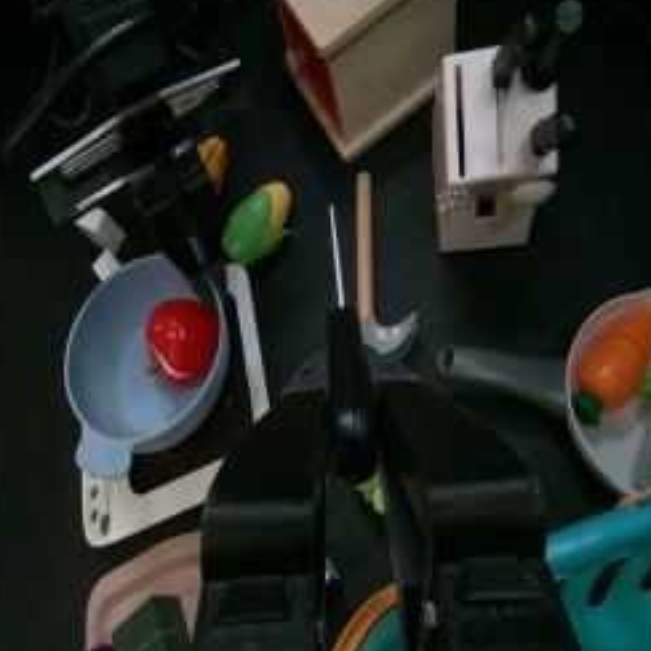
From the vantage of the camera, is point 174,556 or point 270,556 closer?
point 270,556

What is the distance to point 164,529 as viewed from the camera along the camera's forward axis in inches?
13.98

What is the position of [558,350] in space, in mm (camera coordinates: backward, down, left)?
(-326, 15, -183)

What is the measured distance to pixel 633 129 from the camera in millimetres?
372

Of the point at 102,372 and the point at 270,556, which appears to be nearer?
the point at 270,556

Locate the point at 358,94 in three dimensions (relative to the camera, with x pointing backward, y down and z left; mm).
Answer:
(-398, -166, -32)

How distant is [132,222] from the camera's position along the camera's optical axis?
489 mm

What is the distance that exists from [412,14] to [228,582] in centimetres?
39.7

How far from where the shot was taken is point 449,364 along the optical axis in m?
0.31

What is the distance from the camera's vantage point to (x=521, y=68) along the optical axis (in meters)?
0.25

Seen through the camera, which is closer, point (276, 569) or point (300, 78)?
point (276, 569)

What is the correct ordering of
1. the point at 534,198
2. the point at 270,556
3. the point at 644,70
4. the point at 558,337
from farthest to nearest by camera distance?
the point at 644,70, the point at 558,337, the point at 534,198, the point at 270,556

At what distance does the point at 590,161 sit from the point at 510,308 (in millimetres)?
134

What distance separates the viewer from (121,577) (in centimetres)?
34.6

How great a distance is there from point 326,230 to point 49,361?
0.32 meters

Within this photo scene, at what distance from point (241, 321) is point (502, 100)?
239 mm

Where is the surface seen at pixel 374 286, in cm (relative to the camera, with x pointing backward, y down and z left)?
(-38.4, -2.7, -4.5)

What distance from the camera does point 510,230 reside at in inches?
13.59

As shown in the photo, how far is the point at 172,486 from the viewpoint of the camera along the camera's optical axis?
1.107ft

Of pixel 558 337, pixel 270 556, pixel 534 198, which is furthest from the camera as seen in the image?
pixel 558 337

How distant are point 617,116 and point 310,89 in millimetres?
302

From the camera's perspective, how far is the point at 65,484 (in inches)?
15.55

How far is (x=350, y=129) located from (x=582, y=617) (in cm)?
35.5
